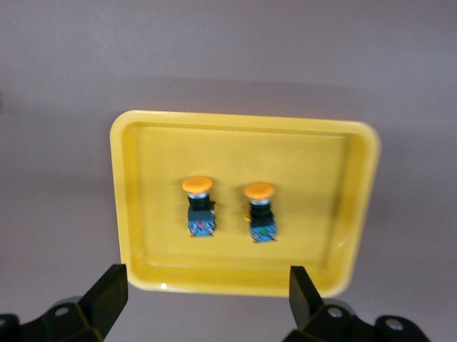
lateral correction for the yellow tray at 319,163	Right.
lateral correction for the orange-yellow cap at 196,184	Left.
wrist frame vert delta from the gripper's centerline to the orange-yellow cap at 196,184	1.9 cm up.
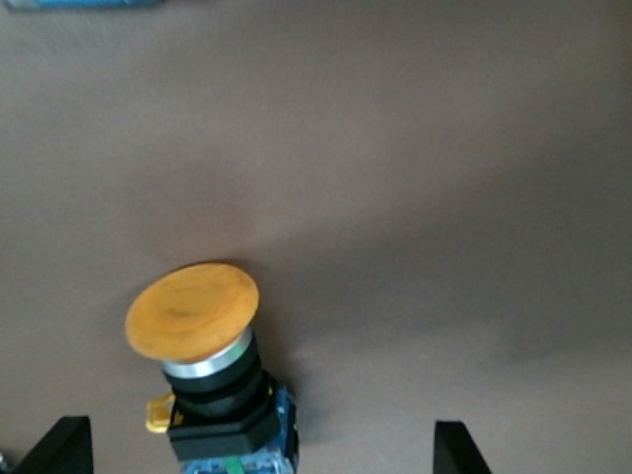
lateral correction for the orange-yellow cap	Left.
wrist frame vert delta from the gripper's centerline to the orange-yellow cap	3.4 cm up.
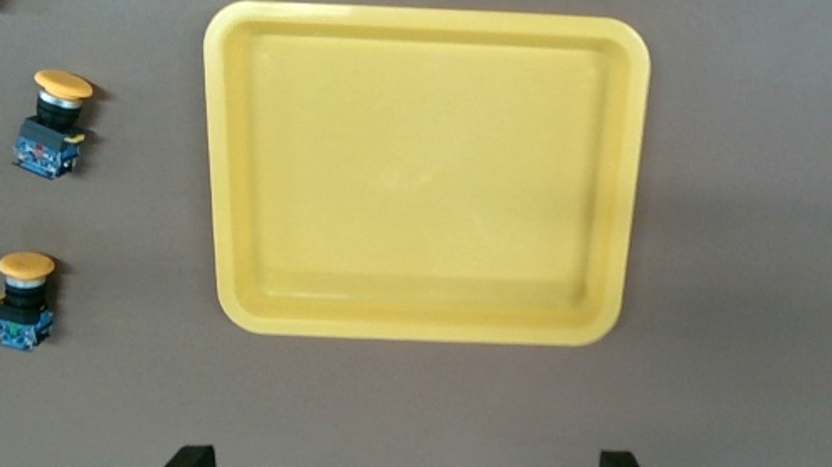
wrist frame vert delta from the gripper's centerline to the yellow tray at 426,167	6.6 cm up.
